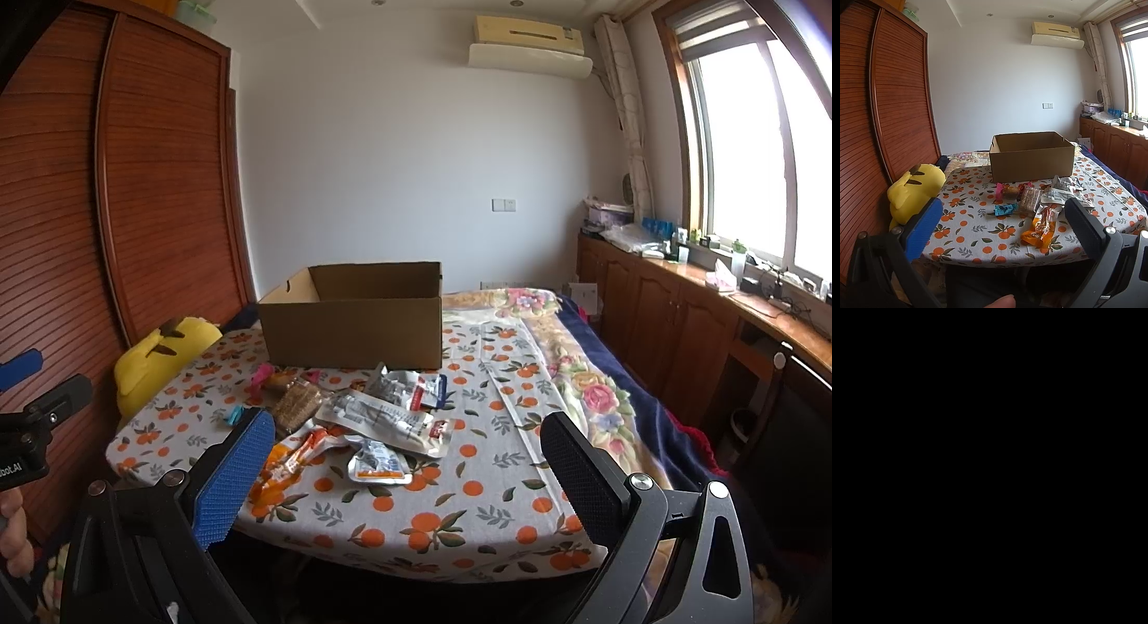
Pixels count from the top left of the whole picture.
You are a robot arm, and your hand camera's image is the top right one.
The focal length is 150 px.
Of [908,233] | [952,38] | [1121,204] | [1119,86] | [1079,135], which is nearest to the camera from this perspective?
[908,233]

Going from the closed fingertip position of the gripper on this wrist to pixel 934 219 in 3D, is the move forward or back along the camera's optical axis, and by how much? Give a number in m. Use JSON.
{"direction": "back", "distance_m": 0.034}

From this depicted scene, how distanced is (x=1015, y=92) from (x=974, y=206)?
2008mm

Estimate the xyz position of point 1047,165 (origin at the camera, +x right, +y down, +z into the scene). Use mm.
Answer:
(188, 40, 485)

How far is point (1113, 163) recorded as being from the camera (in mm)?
1355

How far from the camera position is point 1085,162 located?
0.580 m

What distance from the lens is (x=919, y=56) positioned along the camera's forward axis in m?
0.938

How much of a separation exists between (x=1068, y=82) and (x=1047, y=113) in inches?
26.04

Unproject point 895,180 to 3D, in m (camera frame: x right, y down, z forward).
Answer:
(-0.575, 0.145, 0.693)

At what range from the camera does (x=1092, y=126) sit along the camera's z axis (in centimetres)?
179.2

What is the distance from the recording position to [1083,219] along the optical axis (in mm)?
72

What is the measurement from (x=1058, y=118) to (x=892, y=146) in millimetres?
2255

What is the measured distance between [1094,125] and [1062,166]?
5.859ft

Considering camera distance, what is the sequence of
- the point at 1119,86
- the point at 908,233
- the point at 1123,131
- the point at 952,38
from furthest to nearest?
the point at 952,38 > the point at 1119,86 > the point at 1123,131 > the point at 908,233

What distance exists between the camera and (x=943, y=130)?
2.290m

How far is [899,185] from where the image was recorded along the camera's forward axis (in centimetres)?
59.3

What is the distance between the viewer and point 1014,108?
214.9 cm

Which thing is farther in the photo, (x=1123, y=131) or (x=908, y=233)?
(x=1123, y=131)

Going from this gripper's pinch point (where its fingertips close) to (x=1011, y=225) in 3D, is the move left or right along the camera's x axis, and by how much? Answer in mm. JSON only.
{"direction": "right", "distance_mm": 32}

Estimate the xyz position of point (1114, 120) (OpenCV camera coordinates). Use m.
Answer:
(1.545, -0.457, 1.366)

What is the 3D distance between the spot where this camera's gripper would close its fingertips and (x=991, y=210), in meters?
0.293

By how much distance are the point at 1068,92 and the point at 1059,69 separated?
0.409 metres

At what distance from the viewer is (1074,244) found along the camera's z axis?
237 millimetres

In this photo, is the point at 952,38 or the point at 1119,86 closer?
the point at 1119,86

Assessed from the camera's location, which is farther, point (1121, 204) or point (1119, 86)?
point (1119, 86)

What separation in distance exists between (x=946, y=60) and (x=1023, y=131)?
5.634ft

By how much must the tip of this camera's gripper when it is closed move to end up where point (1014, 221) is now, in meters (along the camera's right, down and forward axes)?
(0.040, 0.137, 0.214)
